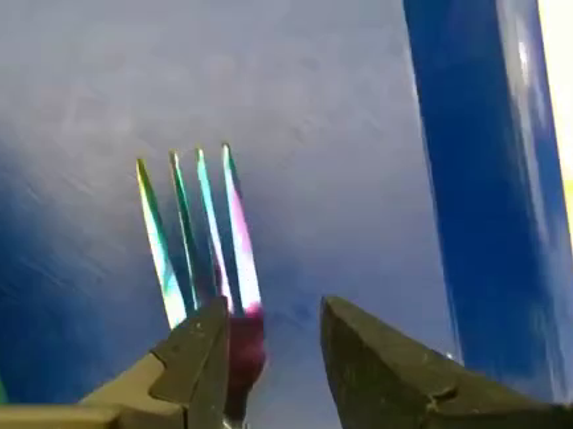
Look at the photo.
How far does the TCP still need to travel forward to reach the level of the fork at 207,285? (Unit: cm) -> 1.7 cm
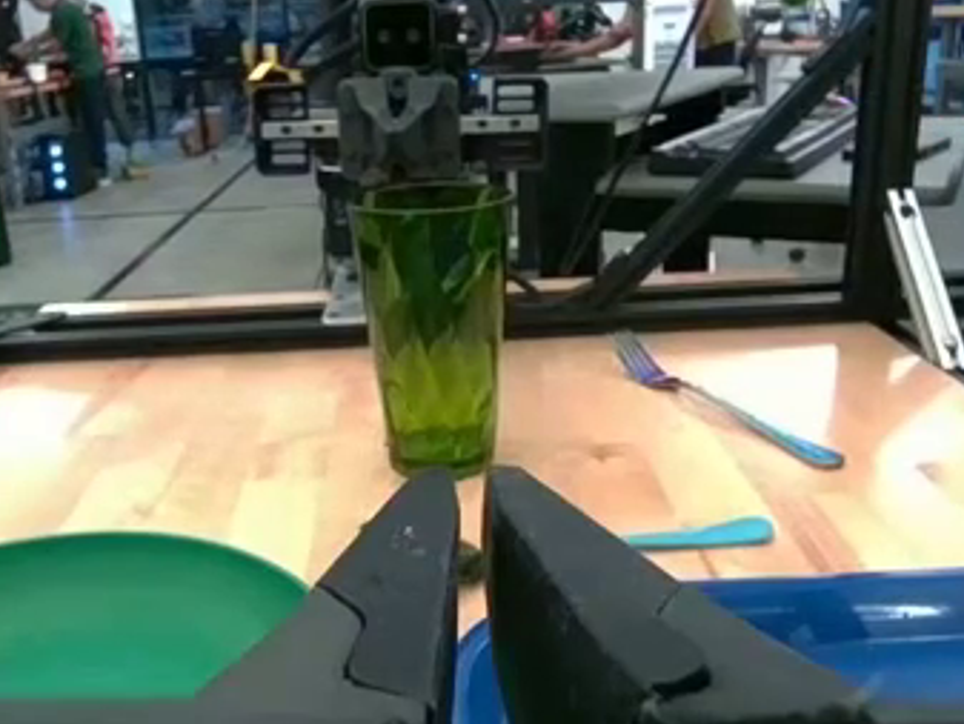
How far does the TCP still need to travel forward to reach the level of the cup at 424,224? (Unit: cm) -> 38.0 cm
